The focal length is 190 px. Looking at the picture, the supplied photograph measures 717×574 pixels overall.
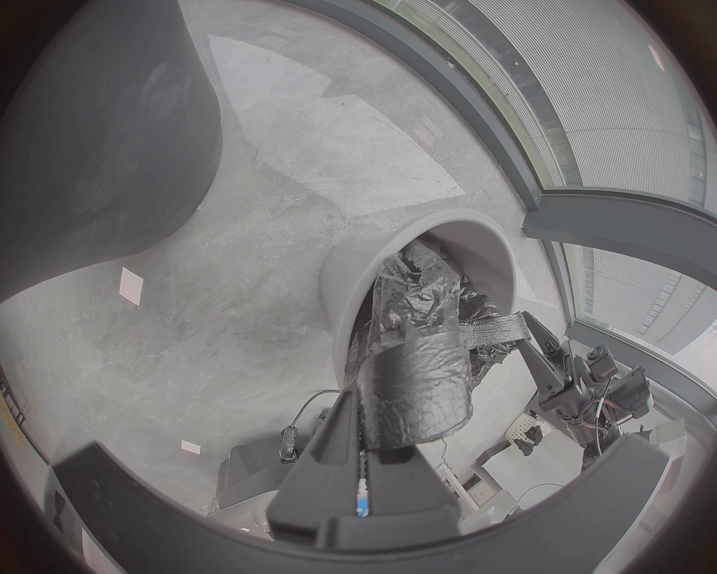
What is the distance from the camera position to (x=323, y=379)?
1.366 ft

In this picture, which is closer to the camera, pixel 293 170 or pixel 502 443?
pixel 293 170

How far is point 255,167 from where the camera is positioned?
258 millimetres

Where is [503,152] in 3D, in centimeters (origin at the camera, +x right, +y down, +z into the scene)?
(38.5, -35.9, 36.9)

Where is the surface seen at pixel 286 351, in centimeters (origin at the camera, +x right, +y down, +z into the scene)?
(-14.6, 12.7, 36.8)

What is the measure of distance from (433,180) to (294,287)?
1.175 ft

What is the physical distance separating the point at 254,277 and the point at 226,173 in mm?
178

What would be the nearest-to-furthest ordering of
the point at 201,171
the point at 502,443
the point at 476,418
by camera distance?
the point at 201,171 < the point at 476,418 < the point at 502,443

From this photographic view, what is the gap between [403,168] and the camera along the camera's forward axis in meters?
0.34

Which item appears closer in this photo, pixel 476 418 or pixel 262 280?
pixel 262 280

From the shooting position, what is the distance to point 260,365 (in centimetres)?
35.8

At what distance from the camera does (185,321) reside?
11.23 inches

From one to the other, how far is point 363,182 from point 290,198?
0.435 ft

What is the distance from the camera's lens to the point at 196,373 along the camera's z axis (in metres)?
0.32

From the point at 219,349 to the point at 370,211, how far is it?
1.295ft

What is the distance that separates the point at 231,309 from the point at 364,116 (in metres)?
0.43

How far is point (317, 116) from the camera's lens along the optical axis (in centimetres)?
26.1

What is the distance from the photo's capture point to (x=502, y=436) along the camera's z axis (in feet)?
4.21

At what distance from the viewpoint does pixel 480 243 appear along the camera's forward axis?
170 mm

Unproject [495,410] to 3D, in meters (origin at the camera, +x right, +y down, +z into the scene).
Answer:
(0.862, 0.770, 0.928)

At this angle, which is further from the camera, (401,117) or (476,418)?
(476,418)

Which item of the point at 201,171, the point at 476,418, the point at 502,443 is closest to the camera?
the point at 201,171

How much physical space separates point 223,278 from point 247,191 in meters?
0.15
